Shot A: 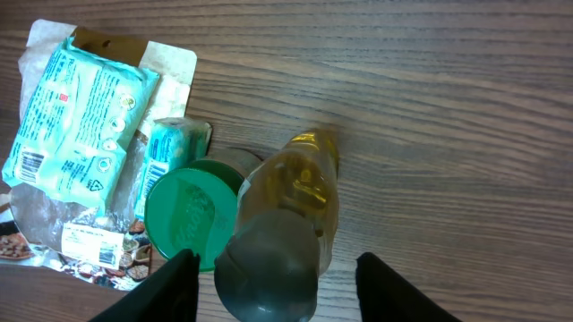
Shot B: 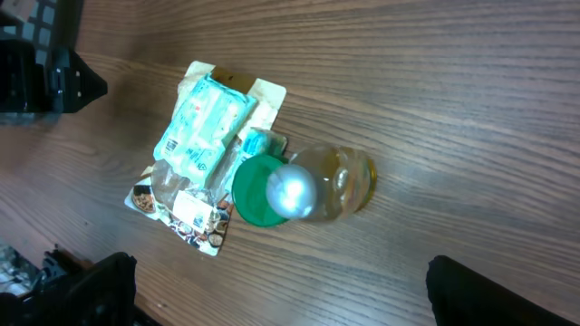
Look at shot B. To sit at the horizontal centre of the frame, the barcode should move right.
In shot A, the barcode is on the left.
